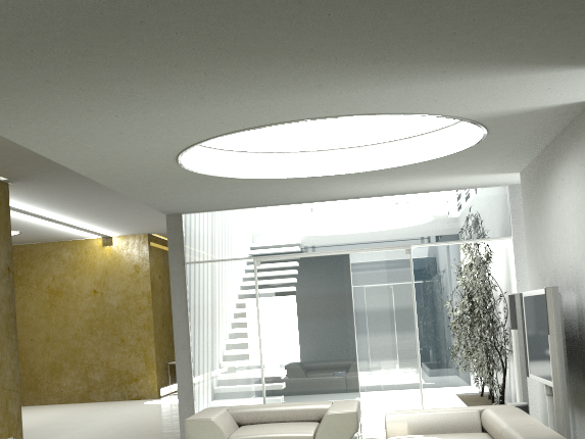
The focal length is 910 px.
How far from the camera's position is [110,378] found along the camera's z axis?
17687 mm

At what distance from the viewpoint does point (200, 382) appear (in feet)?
34.0

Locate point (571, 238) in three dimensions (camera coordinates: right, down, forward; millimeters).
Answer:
(2170, 155, 7255)

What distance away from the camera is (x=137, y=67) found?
15.4ft

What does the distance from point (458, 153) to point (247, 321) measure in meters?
3.52

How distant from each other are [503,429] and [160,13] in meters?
3.54

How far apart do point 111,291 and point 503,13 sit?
570 inches

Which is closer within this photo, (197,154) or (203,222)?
(197,154)

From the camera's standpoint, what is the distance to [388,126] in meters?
7.98

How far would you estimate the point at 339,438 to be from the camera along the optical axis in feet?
24.5

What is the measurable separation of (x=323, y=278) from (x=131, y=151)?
13.3 feet

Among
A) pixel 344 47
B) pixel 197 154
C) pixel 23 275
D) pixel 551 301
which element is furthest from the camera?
pixel 23 275

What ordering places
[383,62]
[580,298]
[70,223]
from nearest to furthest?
[383,62] < [580,298] < [70,223]

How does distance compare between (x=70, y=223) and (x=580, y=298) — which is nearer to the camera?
(x=580, y=298)

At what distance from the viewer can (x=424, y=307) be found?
16273mm

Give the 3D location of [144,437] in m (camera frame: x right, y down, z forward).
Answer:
(-1.88, 2.77, 11.28)

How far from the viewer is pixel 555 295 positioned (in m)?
6.56

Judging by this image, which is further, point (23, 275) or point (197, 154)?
point (23, 275)

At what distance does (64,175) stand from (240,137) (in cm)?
373

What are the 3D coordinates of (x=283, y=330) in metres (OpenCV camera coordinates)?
(-0.11, 1.27, 10.31)

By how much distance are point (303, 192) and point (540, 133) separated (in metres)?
2.94

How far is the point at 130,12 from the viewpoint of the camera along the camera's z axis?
389cm

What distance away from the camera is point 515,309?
28.7 feet
